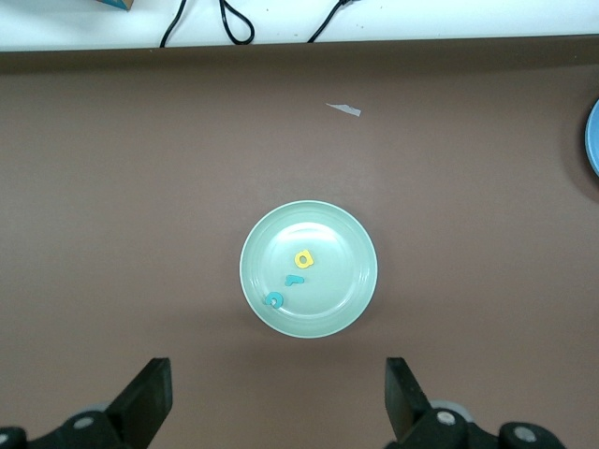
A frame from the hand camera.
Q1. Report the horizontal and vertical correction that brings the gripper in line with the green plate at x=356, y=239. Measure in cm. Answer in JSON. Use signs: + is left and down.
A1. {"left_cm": -8.8, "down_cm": -1.3}

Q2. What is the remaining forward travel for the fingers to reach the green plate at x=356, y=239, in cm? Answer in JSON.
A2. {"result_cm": 36.9}

